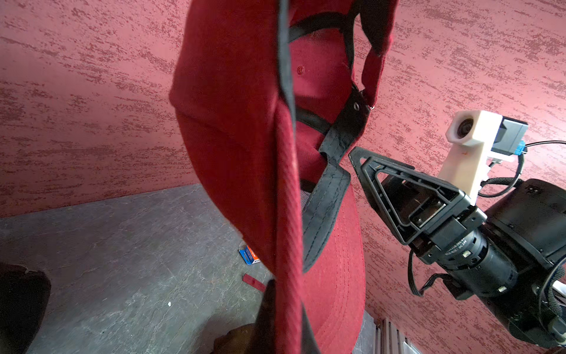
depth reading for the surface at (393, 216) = 20.1 centimeters
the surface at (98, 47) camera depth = 30.5 centimeters
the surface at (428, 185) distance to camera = 18.6 centimeters
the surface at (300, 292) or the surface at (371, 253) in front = The surface at (300, 292)
